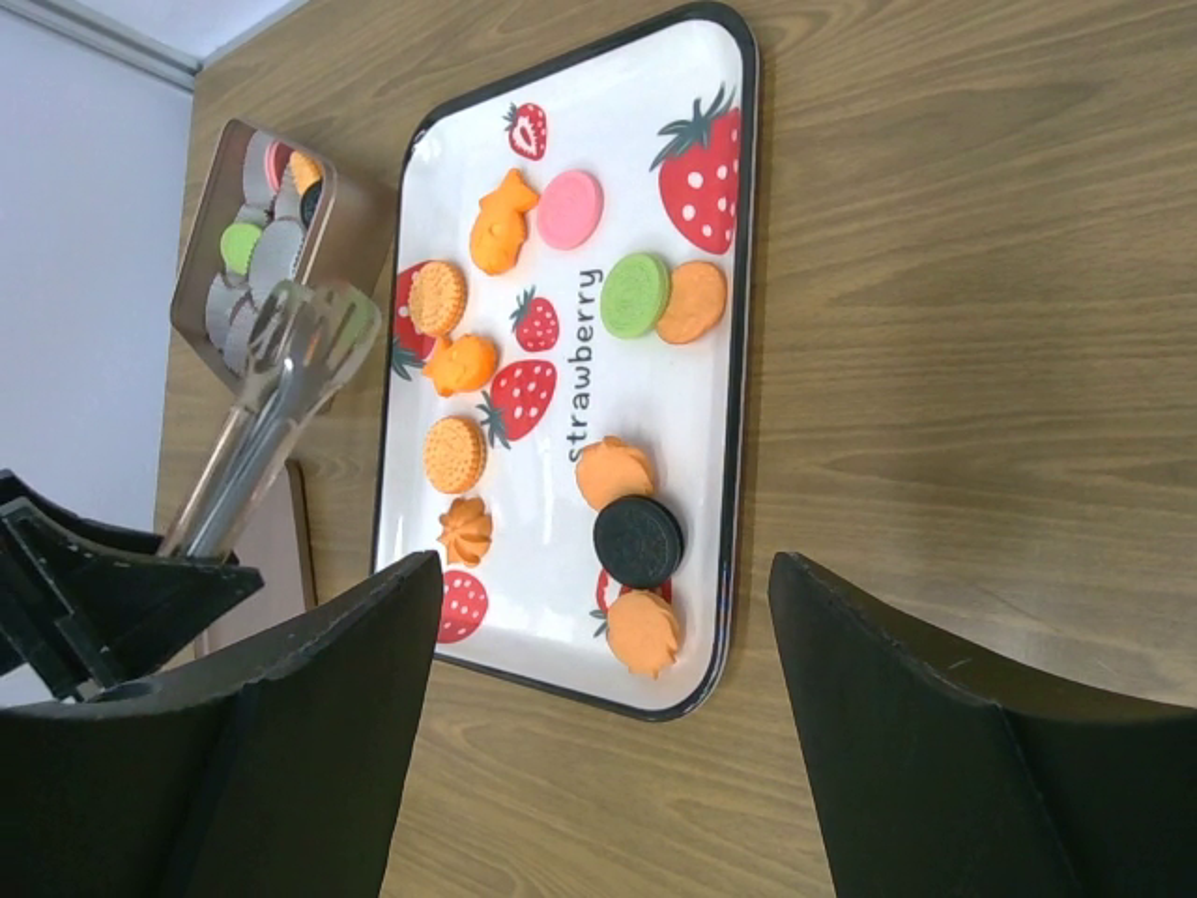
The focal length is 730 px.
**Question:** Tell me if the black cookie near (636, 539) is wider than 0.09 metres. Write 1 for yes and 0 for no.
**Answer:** 0

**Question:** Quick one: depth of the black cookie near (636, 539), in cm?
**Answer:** Approximately 35.2 centimetres.

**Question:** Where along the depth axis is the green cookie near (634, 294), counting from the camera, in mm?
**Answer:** Approximately 375 millimetres.

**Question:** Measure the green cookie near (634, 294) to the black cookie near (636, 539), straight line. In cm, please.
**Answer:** Approximately 12.5 centimetres.

